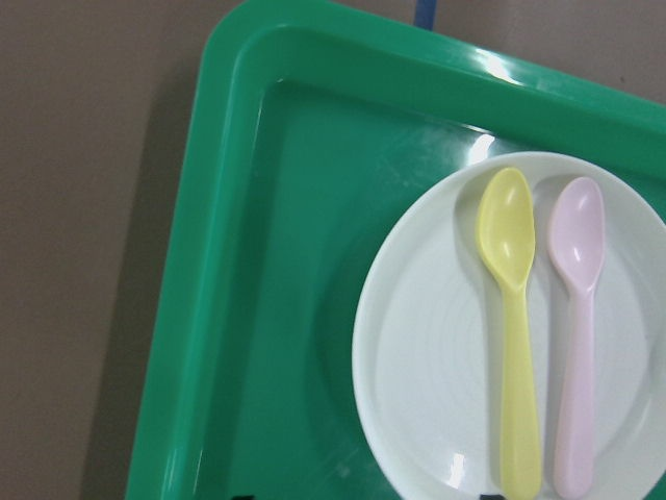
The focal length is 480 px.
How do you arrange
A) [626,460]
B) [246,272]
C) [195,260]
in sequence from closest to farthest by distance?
[195,260], [246,272], [626,460]

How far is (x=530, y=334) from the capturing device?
0.747 feet

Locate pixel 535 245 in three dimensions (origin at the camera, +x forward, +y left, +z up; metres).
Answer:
(0.227, -0.095, 0.003)

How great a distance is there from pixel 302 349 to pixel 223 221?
0.066 m

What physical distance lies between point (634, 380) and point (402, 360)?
0.402 ft

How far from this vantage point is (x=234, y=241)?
206mm

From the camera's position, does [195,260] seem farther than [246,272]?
No

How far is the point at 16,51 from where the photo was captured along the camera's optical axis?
0.630 ft

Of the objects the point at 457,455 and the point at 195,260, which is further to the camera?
the point at 457,455

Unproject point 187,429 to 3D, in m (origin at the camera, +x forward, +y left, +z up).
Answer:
(0.187, 0.056, -0.069)

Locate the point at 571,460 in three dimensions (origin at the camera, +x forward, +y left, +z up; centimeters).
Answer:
(21.9, -10.9, -9.5)

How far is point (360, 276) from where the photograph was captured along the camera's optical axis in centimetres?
22.0

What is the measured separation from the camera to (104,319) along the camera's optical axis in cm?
19.7

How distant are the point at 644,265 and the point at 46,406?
27.7 centimetres

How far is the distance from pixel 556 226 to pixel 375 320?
9.6 cm

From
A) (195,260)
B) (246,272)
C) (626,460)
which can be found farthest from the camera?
(626,460)

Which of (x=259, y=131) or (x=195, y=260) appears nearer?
(x=195, y=260)

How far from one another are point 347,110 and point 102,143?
105 millimetres

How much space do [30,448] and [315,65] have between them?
193 mm

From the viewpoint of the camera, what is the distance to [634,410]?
0.238m

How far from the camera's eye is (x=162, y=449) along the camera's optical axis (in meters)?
0.175

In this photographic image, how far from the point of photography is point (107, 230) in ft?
0.651

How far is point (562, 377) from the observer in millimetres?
227
